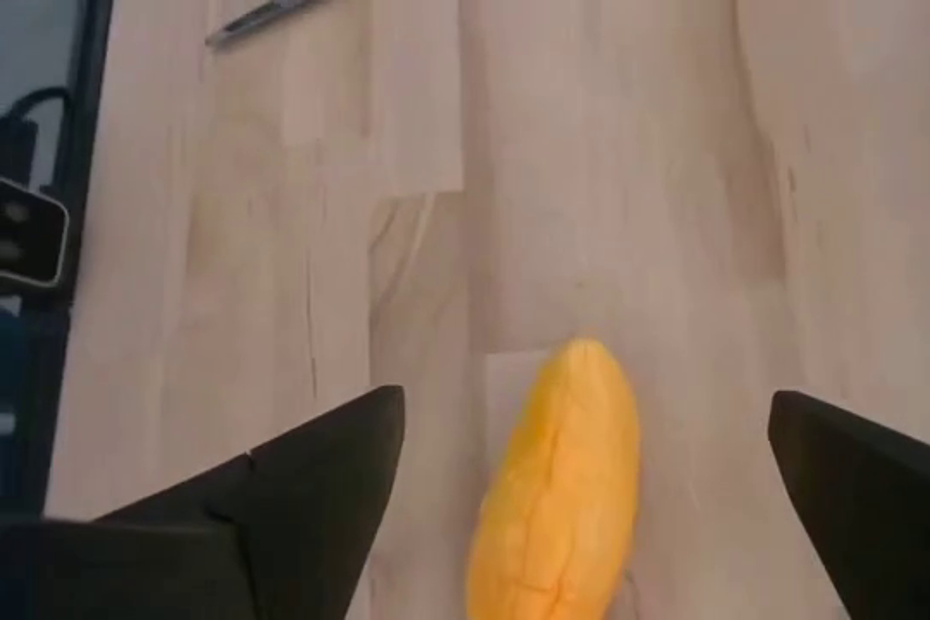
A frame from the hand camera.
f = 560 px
How far is the yellow-orange oblong fruit at (558, 491) laterally from where the fingertips are, in cm? Use signs: + is left.

0.6

How far past the fingertips, in the pointing direction, is the yellow-orange oblong fruit at (558, 491), in cm?

5.2

Using the camera on the wrist, should the hand be nudged up or down to point right at the yellow-orange oblong fruit at (558, 491)?

down

